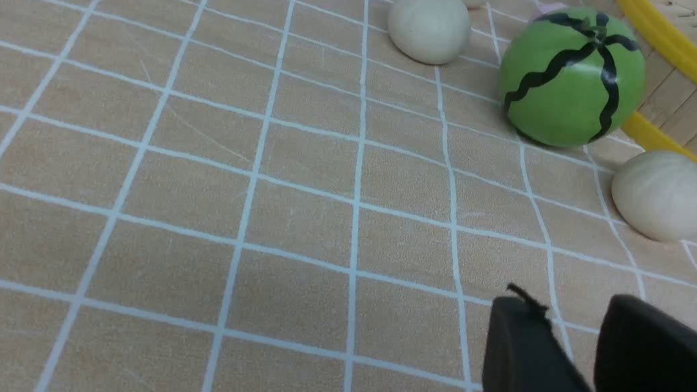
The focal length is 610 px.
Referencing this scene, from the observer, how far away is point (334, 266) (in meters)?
0.248

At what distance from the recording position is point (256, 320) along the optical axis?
0.220 m

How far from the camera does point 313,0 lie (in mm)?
384

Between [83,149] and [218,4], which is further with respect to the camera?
[218,4]

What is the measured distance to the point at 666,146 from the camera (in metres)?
0.389

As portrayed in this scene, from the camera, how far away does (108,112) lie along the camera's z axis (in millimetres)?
263

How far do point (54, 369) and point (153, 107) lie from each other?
5.07 inches

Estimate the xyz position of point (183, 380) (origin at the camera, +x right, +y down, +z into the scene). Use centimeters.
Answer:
(-5.3, 6.0, 19.7)

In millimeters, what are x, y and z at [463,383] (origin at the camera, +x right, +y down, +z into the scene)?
(43, 71, 233)

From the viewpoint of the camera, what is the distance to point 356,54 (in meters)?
0.358

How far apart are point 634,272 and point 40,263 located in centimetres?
26.9

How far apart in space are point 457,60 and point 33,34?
245 mm

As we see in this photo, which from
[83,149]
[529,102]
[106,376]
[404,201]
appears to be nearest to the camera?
[106,376]

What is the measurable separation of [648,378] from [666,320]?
1.3 cm

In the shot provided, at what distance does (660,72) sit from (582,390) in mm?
345

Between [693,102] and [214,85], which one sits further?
[693,102]

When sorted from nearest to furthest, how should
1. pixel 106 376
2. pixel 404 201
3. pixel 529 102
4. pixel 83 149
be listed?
pixel 106 376 → pixel 83 149 → pixel 404 201 → pixel 529 102

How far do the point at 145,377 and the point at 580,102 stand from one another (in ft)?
0.798

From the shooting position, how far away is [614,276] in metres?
0.302

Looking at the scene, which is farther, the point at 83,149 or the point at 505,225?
the point at 505,225

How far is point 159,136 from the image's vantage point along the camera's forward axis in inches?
10.38

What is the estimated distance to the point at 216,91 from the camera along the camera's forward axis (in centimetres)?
29.5

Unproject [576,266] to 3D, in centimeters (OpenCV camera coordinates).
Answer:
(10.9, 3.4, 29.8)
